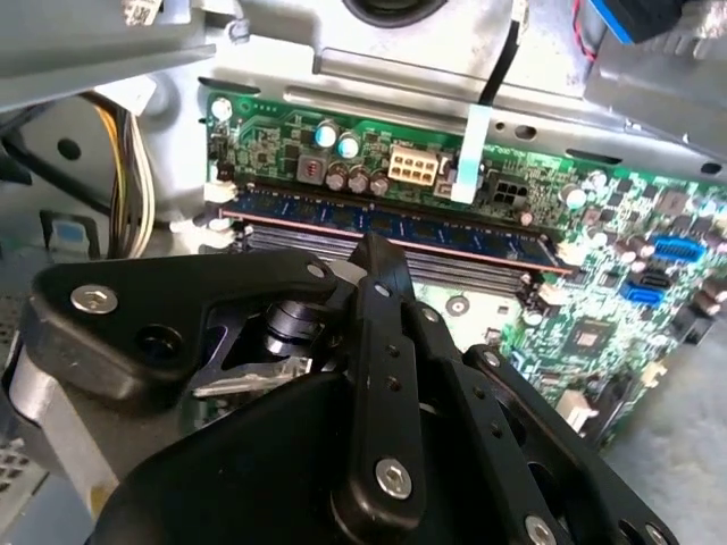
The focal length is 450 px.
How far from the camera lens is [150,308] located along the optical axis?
74 mm

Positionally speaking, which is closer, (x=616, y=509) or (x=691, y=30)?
(x=616, y=509)

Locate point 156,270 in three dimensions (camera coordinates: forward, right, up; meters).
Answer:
(0.082, -0.038, 0.000)

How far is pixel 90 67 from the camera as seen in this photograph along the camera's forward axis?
0.096 m

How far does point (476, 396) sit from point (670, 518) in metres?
0.215

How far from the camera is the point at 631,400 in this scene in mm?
251

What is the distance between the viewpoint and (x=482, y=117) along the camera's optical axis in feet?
0.540

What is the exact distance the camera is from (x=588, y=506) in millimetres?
81

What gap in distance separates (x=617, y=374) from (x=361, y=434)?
0.225 metres

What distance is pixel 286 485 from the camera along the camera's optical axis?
2.44 inches

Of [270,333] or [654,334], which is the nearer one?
[270,333]

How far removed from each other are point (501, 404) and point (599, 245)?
130 millimetres

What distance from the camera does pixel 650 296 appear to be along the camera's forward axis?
0.208 m

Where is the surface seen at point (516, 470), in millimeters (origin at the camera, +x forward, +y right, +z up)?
(73, 25, -33)

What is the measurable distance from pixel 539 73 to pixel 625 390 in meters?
0.176

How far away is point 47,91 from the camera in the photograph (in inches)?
3.22

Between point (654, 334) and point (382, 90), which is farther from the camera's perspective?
point (654, 334)
